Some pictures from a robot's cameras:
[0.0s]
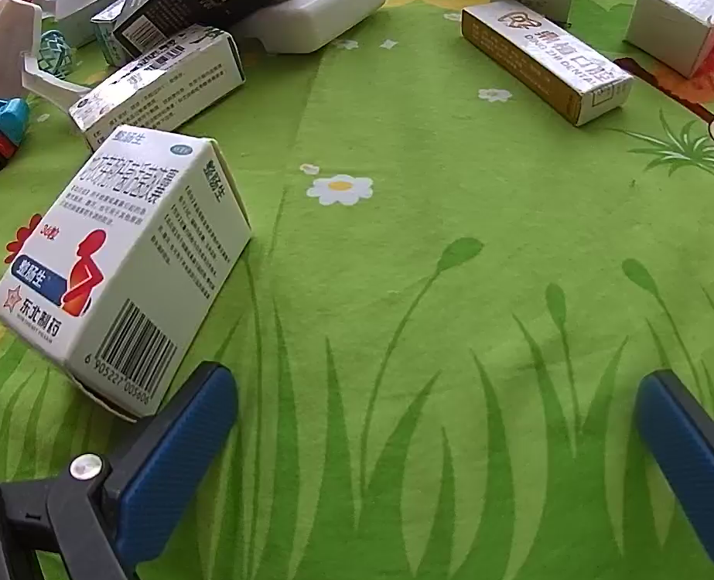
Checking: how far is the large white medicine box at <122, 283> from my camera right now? 9.9 cm
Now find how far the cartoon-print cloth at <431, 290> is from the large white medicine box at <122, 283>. 8.0 cm
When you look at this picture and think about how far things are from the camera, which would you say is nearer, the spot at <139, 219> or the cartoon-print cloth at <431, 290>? the spot at <139, 219>
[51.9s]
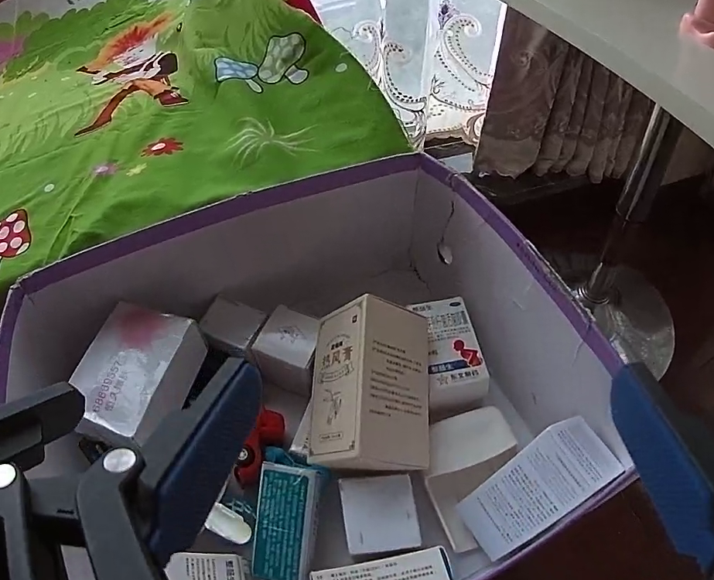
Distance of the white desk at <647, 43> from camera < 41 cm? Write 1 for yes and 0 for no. 1
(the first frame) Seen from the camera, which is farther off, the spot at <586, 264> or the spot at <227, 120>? the spot at <227, 120>
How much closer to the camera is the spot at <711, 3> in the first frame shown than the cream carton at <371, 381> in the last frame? 11.3 cm
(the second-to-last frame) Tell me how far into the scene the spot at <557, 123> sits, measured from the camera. 15.9 cm
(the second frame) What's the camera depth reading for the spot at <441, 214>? 32.9 cm
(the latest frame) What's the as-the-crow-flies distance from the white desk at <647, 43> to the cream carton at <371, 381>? 30.0 cm
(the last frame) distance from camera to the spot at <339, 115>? 35.3 cm
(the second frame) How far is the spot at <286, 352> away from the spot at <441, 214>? 14.3 cm
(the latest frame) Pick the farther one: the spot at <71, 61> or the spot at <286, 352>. the spot at <71, 61>
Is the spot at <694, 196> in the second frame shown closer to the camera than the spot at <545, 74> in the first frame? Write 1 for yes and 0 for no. 0
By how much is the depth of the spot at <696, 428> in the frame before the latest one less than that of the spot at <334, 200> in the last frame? 24.3 cm
